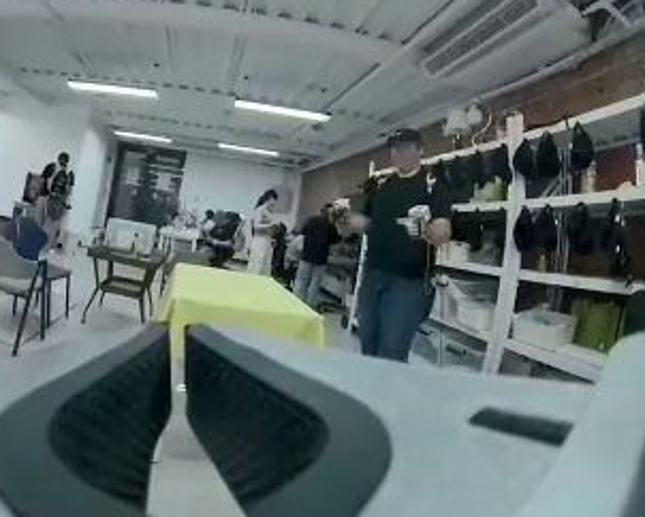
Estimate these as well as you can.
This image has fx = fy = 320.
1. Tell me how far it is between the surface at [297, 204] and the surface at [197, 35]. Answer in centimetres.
316.8 centimetres
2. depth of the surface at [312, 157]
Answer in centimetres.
499.2 centimetres
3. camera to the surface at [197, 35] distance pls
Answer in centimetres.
251.1 centimetres
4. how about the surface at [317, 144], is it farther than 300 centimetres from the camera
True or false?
True
